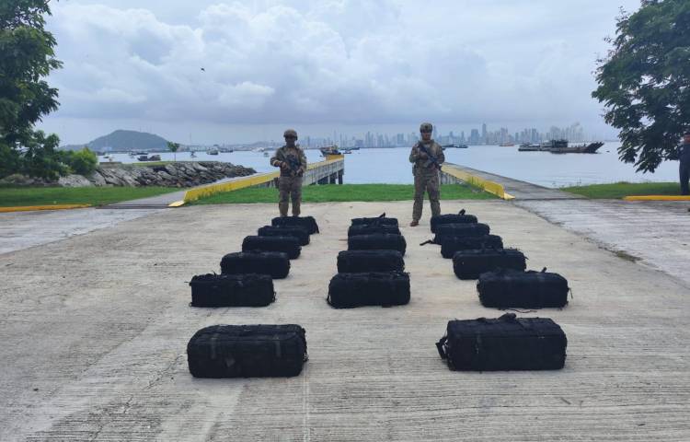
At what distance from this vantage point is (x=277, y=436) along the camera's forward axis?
3.57 m

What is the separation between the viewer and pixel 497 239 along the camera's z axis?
8.81 m

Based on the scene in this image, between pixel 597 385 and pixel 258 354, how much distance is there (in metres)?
2.66

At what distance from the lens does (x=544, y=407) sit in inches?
153

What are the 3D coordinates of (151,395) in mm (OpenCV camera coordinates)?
(-1488, 1339, 4230)

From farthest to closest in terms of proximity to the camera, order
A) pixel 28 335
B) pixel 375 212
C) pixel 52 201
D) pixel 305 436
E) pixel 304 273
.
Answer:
pixel 52 201 > pixel 375 212 > pixel 304 273 > pixel 28 335 > pixel 305 436

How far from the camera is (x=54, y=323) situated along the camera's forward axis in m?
6.14

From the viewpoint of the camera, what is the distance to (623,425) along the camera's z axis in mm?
3613

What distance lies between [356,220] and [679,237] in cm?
631

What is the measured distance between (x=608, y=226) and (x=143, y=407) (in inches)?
438

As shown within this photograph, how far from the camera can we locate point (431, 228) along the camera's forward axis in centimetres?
1138

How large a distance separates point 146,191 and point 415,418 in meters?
23.2

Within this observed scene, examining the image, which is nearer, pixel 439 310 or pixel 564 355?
pixel 564 355

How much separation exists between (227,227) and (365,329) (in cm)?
842

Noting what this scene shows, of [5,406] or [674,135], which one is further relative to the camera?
[674,135]

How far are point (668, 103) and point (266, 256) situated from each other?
15.8 metres

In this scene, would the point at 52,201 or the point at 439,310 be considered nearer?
the point at 439,310

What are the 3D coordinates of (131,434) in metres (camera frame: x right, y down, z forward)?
(-1.41, 1.41, 3.64)

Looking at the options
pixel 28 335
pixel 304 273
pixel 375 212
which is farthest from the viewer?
pixel 375 212

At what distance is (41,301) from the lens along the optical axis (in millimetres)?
7043

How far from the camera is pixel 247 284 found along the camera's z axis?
6.57 metres

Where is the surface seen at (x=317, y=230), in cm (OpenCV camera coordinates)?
(-61, 22, 1232)

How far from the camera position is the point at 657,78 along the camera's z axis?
58.4ft
